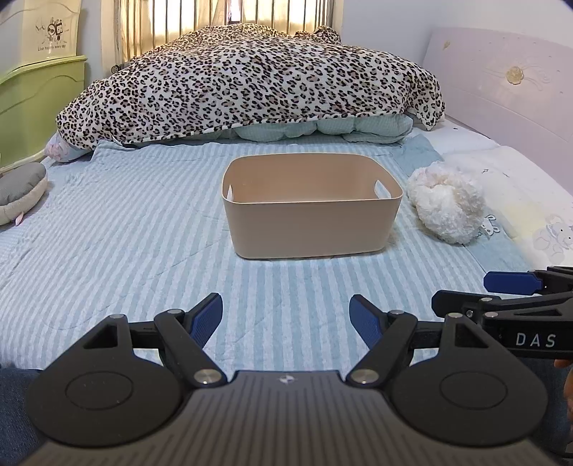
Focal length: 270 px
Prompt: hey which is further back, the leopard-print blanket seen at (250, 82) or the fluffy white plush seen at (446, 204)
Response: leopard-print blanket

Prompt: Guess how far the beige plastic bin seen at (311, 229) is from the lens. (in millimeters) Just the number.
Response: 399

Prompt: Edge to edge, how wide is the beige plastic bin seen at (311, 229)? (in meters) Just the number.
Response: 0.267

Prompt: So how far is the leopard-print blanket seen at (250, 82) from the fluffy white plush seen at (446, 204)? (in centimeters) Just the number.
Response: 68.5

